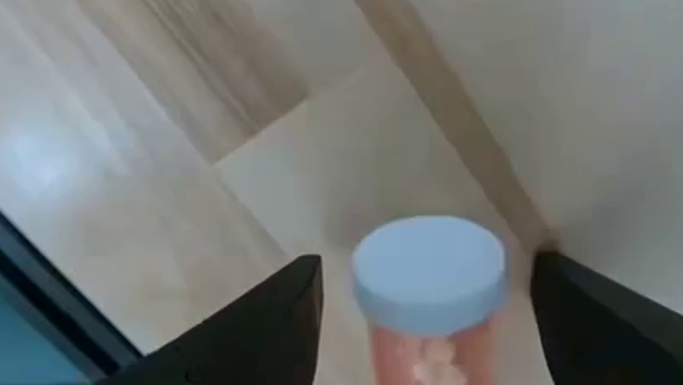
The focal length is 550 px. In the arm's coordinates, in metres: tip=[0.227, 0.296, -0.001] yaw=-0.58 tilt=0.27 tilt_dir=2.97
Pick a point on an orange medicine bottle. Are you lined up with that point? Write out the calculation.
Orange medicine bottle: at (424, 368)
Where the gripper would land: (436, 279)
Error right in the picture ≈ 0.001 m
Error up in the picture ≈ -0.004 m
Picture right, in the arm's axes = (cos(yaw), sin(yaw)) = (cos(-0.58), sin(-0.58)) = (0.836, -0.548)
Picture up, in the arm's axes = (-sin(yaw), cos(yaw)) = (0.548, 0.836)
Move = error right * picture right + error up * picture up = 0.001 * (0.836, -0.548) + (-0.004) * (0.548, 0.836) = (-0.001, -0.004) m
New position = tip + move = (0.227, 0.296) + (-0.001, -0.004) = (0.226, 0.292) m
Distance to move = sqrt((-0.001)^2 + (-0.004)^2) = 0.004 m
Lined up (within 0.02 m)? 0.004 < 0.02, so yes
